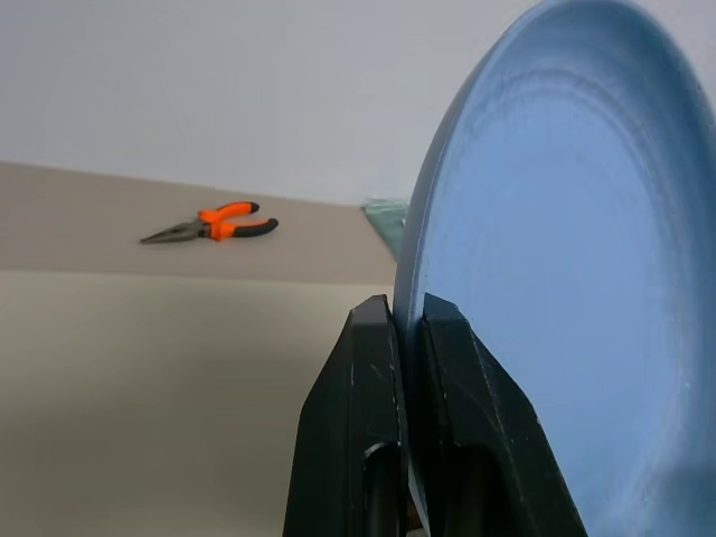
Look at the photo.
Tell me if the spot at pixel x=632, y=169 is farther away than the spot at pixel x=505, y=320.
yes
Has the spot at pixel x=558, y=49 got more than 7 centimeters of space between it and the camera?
yes
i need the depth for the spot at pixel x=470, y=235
In this image, the depth of the spot at pixel x=470, y=235 is roughly 12.3 centimeters.
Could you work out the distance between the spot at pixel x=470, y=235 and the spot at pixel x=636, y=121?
The estimated distance from the spot at pixel x=636, y=121 to the spot at pixel x=470, y=235 is 10.4 centimeters.
